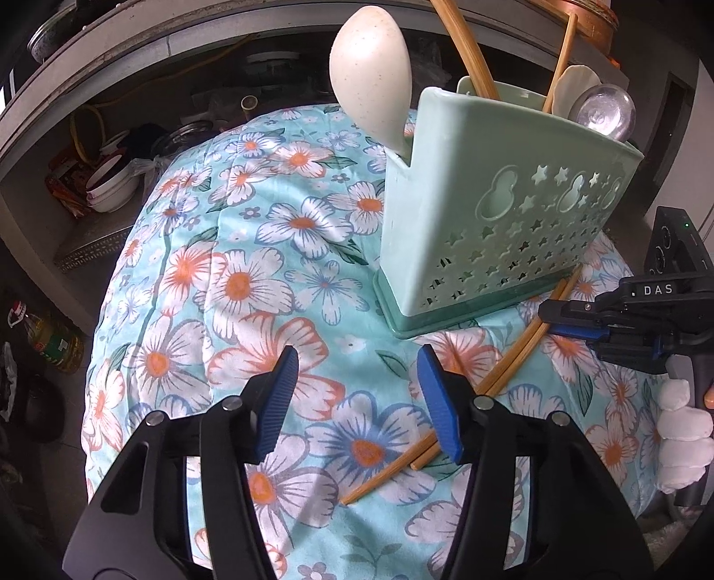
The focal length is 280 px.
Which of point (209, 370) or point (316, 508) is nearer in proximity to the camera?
point (316, 508)

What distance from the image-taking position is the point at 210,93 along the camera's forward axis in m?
0.53

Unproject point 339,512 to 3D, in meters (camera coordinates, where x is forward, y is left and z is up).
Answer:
(0.100, 0.009, -0.114)

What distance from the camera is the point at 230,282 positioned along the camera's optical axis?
0.17 m

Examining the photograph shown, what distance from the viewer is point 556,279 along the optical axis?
7.56 inches

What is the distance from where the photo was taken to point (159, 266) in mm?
183

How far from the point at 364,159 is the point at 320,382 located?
23.0cm

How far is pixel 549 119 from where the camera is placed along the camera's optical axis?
0.07 m

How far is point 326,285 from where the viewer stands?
181 mm

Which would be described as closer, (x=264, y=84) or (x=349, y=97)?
(x=349, y=97)

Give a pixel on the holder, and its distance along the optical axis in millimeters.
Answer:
(491, 223), 110 millimeters

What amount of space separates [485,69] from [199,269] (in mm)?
221

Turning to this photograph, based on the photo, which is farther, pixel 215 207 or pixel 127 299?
pixel 215 207

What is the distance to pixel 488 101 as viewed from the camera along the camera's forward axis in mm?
62

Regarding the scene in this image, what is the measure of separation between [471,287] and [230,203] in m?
0.21

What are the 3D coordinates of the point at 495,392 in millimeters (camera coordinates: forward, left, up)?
(143, -83, -66)

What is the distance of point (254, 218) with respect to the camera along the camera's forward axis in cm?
20.6

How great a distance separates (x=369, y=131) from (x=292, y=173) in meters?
0.17
